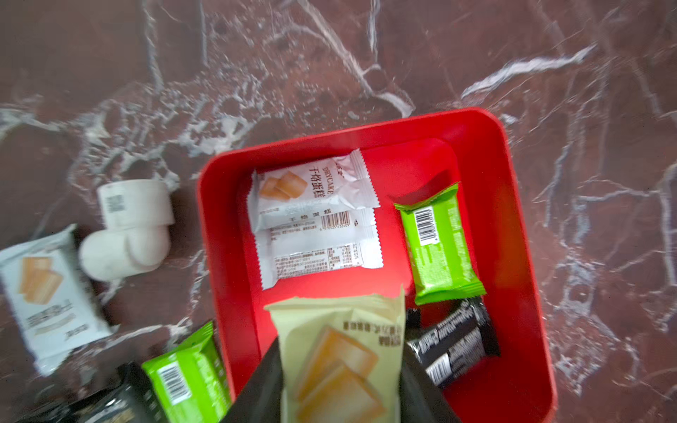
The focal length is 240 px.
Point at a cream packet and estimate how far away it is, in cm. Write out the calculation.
Position in the image: (330, 318)
Opposite edges: (282, 366), (402, 355)
Apparent span = √((402 - 282)² + (366 - 355)²) = 121 px
Actual span ≈ 3.9 cm
Depth = focal length × actual span / apparent span = 240 × 3.9 / 121 = 7.7 cm
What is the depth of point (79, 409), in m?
0.16
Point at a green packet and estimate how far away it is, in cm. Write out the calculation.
Position in the image: (439, 249)
Opposite edges: (409, 254), (466, 240)
Apparent span = √((466 - 409)² + (254 - 240)²) = 59 px
Actual span ≈ 4.4 cm
Depth = focal length × actual span / apparent span = 240 × 4.4 / 59 = 17.9 cm
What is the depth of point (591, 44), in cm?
21.1
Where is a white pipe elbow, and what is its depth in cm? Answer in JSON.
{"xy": [131, 226], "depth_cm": 15.3}
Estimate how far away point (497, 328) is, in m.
0.18
